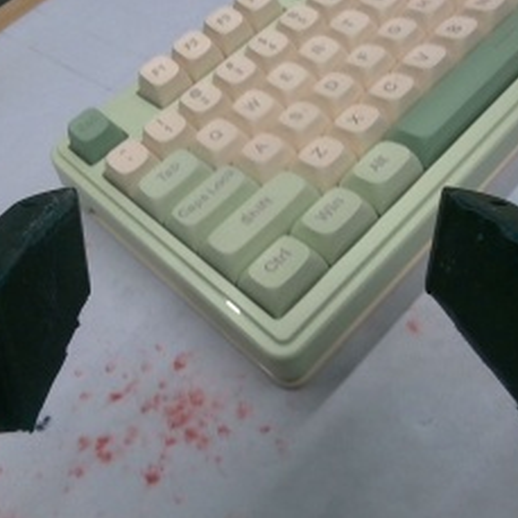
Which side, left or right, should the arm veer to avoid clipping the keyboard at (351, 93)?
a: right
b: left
b
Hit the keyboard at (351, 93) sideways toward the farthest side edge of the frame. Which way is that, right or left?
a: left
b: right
a
